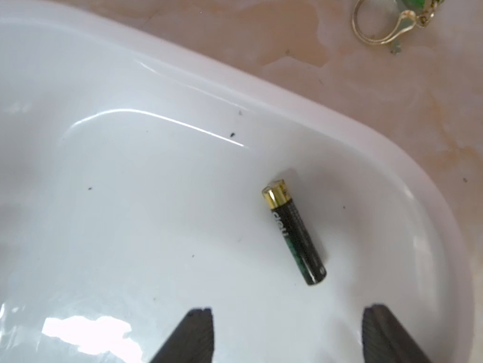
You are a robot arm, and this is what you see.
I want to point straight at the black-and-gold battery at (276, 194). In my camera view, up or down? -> Up.
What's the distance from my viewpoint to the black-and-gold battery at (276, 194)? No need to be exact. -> 0.13 meters.
